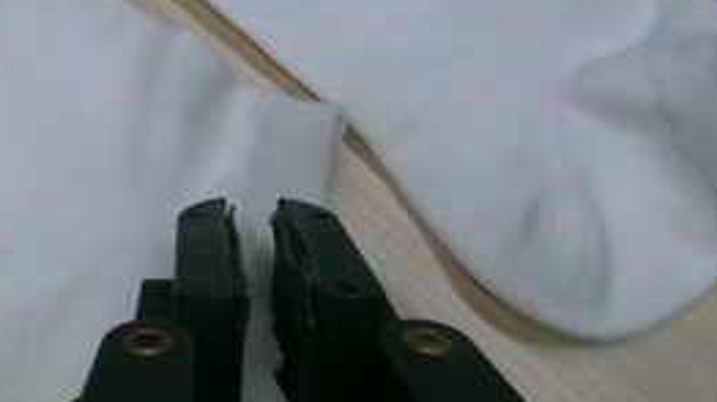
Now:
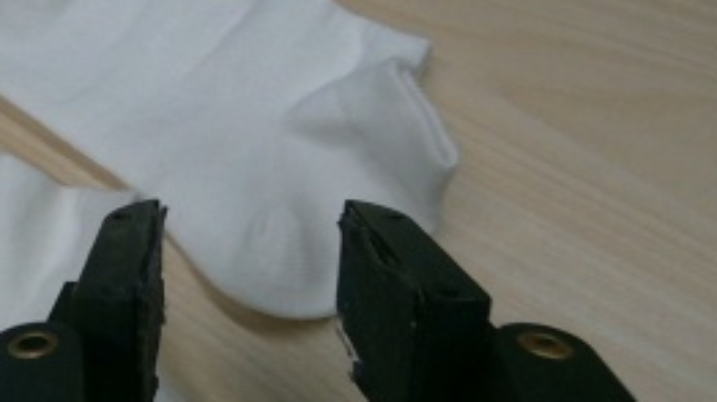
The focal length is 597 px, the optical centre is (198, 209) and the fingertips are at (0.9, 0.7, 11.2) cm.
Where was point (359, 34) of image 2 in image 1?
out of view
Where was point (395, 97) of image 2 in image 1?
out of view
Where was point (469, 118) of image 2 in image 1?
out of view
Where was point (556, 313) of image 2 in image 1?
out of view
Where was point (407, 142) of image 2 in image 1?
out of view
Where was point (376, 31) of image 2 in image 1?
out of view
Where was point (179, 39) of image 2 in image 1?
out of view
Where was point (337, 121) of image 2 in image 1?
[644, 101]
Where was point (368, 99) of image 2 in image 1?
[697, 80]
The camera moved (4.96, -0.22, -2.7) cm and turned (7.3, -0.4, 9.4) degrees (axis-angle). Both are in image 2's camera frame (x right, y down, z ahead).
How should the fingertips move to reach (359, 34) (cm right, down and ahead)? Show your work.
Same point in image 1: out of view, so can't triangulate
Depth by eye ≈ 17.1 cm
Right of the camera = (x − centre x) × depth ÷ focal length = (359 − 198) × 17.1 ÷ 597 = 4.6 cm
Down from the camera = (y − centre y) × depth ÷ focal length = (34 − 209) × 17.1 ÷ 597 = -5.0 cm
Offset = (right, down, depth) − fingertips = (4.6, -5.0, 17.1) − (0.9, 0.7, 11.2) = (3.7, -5.7, 5.9) cm
Would closing now pinch that exact spot? no
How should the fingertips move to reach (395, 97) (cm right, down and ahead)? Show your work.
Same point in image 1: out of view, so can't triangulate
Depth by eye ≈ 14.0 cm
Right of the camera = (x − centre x) × depth ÷ focal length = (395 − 198) × 14.0 ÷ 597 = 4.6 cm
Down from the camera = (y − centre y) × depth ÷ focal length = (97 − 209) × 14.0 ÷ 597 = -2.6 cm
Offset = (right, down, depth) − fingertips = (4.6, -2.6, 14.0) − (0.9, 0.7, 11.2) = (3.7, -3.3, 2.8) cm
Would closing now pinch that exact spot? no
